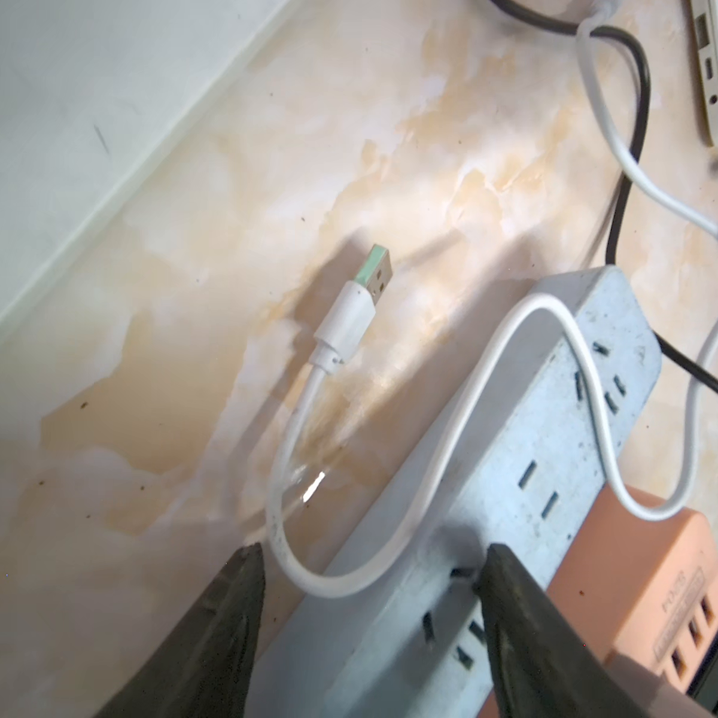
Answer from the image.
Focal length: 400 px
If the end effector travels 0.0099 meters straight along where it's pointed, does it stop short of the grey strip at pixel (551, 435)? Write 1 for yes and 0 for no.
1
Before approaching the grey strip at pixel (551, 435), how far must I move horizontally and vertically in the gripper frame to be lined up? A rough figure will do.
Right: 5 centimeters; up: 2 centimeters
